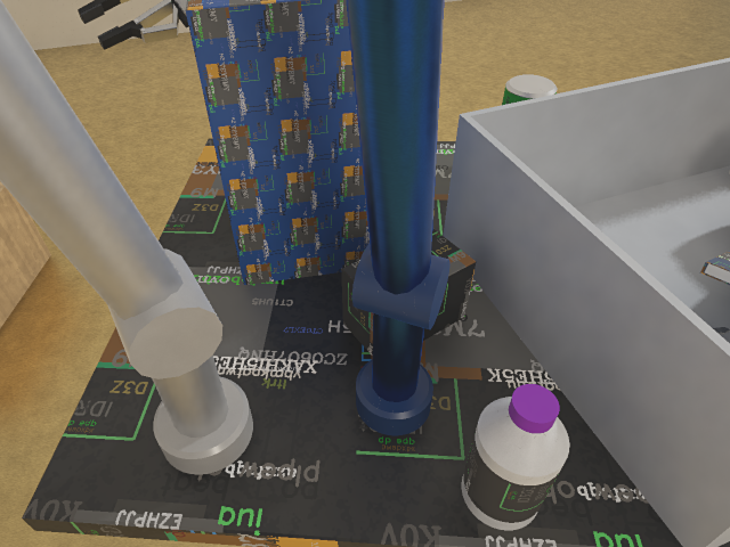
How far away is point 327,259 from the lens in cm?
62.1

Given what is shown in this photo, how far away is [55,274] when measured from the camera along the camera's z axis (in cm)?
179.1

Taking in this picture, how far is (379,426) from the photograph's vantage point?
47.7 centimetres

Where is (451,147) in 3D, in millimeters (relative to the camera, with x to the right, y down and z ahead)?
(133, -196, 845)

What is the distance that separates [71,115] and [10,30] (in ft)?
0.145

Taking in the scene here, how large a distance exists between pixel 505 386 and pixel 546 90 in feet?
1.336

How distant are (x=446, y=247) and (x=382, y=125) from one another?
0.991ft

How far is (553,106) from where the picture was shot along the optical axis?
0.600 m

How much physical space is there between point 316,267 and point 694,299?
1.369ft

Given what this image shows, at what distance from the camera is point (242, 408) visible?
1.522 feet

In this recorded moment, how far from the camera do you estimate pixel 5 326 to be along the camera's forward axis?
1619mm

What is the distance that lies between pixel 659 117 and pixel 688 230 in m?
0.144

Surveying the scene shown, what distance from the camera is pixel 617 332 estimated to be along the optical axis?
42.9 cm

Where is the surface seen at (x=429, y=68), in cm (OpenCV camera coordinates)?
(2.8, -9.0, 23.7)

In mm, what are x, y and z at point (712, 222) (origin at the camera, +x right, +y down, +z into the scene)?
(438, -64, 705)

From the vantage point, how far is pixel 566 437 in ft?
1.255

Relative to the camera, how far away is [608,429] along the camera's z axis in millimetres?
471
